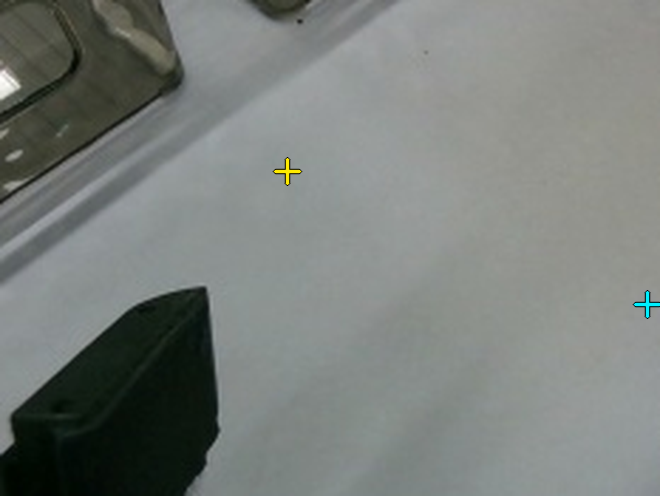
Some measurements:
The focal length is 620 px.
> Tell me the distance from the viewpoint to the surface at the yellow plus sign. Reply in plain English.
Depth: 0.219 meters.
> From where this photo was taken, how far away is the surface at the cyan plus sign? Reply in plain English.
Its depth is about 0.189 meters.
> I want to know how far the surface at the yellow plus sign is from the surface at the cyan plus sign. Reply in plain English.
It's about 0.129 meters.
